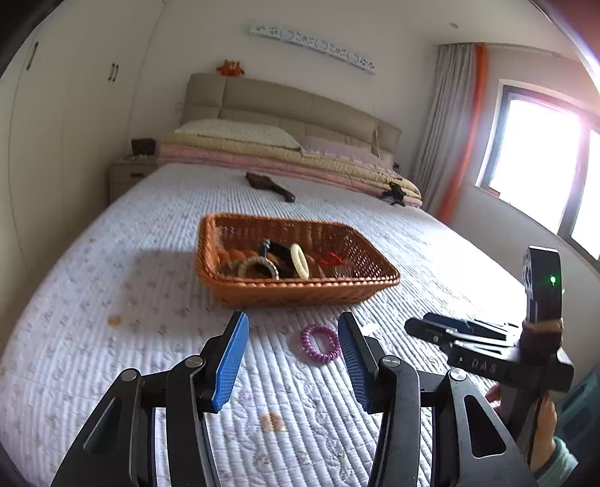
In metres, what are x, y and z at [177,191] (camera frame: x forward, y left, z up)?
(0.604, 0.349, 0.191)

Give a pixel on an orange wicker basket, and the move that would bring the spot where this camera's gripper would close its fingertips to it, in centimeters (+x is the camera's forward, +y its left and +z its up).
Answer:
(240,289), offset (10.2, 5.6, 0.1)

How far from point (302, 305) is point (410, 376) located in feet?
0.833

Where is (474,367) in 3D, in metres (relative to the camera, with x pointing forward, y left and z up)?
(0.112, -0.126, -0.078)

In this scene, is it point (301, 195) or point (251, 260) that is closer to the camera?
point (251, 260)

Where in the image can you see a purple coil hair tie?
(320, 343)

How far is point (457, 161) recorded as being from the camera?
164.1cm

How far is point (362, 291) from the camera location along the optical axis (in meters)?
0.316

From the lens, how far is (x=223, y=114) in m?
1.395

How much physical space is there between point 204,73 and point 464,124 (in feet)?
7.525

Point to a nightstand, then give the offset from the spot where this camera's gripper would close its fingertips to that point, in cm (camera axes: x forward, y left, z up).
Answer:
(129, 175), offset (112.9, 117.3, 60.7)

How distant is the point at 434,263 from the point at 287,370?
589 millimetres

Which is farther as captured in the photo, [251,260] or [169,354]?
[251,260]

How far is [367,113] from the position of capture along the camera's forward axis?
171.0 centimetres

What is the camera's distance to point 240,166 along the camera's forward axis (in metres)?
1.087

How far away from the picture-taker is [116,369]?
0.156 meters

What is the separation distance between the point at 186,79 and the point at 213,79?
0.270 meters

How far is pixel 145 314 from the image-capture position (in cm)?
22.7

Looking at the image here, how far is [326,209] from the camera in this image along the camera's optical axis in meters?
0.787

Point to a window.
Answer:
[543, 157]

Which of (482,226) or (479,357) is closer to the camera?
(479,357)
